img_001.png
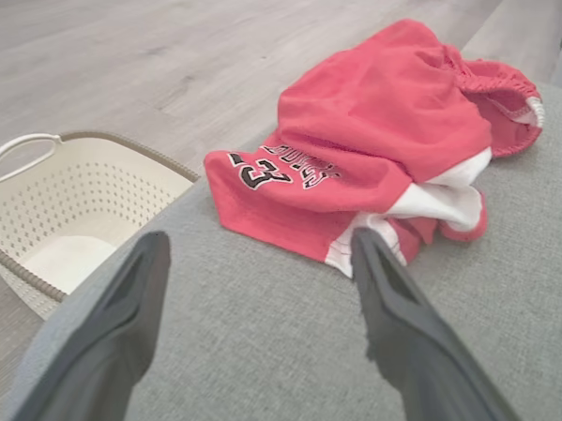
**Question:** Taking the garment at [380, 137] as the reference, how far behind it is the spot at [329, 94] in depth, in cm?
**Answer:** 5.8 centimetres

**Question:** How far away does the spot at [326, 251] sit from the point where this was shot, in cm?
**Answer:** 22.8 centimetres

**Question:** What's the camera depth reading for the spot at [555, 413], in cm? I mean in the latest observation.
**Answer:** 17.9 centimetres

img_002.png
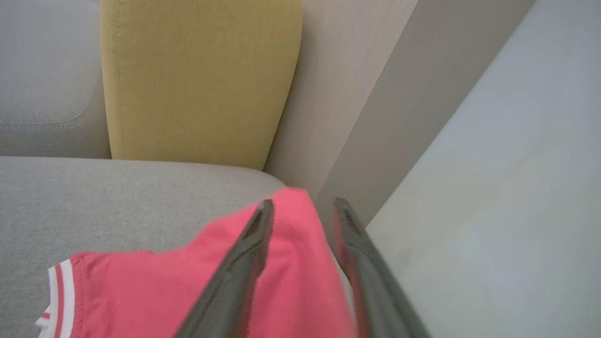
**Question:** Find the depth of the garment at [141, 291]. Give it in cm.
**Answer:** 17.6 centimetres

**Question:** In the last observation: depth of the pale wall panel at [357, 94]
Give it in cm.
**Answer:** 32.4 centimetres

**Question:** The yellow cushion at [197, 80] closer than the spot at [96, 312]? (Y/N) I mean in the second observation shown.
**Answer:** N

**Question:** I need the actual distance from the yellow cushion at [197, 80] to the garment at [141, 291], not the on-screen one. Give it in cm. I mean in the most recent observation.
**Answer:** 30.5 centimetres

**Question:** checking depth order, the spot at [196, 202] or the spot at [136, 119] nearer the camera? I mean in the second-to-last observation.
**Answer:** the spot at [196, 202]

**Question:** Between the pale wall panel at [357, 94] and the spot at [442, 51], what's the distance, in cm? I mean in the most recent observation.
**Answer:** 12.7 centimetres

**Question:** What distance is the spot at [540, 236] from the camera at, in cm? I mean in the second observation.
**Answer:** 32.1 centimetres

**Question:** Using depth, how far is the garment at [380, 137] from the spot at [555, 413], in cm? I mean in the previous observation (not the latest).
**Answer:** 13.9 centimetres

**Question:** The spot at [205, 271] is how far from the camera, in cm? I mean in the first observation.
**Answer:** 22.2 centimetres

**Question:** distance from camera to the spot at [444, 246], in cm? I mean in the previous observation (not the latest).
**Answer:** 23.8 centimetres

